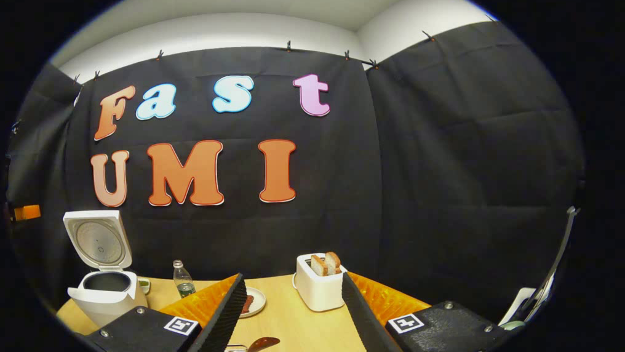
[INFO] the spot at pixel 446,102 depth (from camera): 67.5 cm
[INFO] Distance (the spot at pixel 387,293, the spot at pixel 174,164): 88.3 cm
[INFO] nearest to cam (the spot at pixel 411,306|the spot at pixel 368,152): The spot at pixel 411,306
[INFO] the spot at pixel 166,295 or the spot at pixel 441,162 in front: The spot at pixel 166,295
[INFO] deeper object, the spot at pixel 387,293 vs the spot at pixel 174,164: The spot at pixel 174,164
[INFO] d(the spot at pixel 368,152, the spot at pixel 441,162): 40.8 cm
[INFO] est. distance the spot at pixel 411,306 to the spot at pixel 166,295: 84.4 cm
